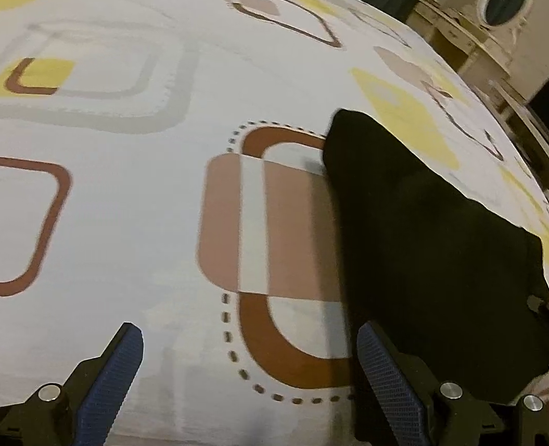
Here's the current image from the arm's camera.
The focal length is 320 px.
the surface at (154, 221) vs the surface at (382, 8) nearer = the surface at (154, 221)
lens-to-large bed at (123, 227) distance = 7 inches
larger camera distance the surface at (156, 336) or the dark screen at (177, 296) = not in the image
